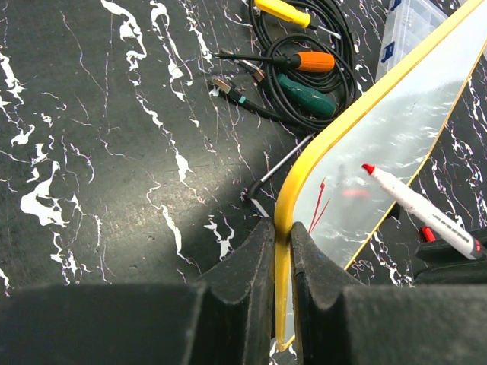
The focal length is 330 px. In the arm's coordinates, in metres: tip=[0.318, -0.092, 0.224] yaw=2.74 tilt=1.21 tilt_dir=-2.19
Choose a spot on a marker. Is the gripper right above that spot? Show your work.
Marker: pixel (410, 199)
Spot straight below the gripper: (180, 254)
Error right in the picture ≈ 0.051 m
Error up in the picture ≈ 0.012 m
Picture right, in the arm's axes = (cos(yaw), sin(yaw)) = (cos(2.74), sin(2.74)) = (-0.920, 0.391)
Picture up, in the arm's axes = (-sin(yaw), cos(yaw)) = (-0.391, -0.920)
Move = error right · picture right + error up · picture up = 0.051 · (-0.920, 0.391) + 0.012 · (-0.391, -0.920) = (-0.052, 0.009) m
New position = tip + move = (0.318, -0.092) + (-0.052, 0.009) = (0.266, -0.083) m
Length of the move = √((-0.052)² + 0.009²) = 0.053 m
Lined up (within 0.02 m)? 0.053 ≥ 0.02, so no
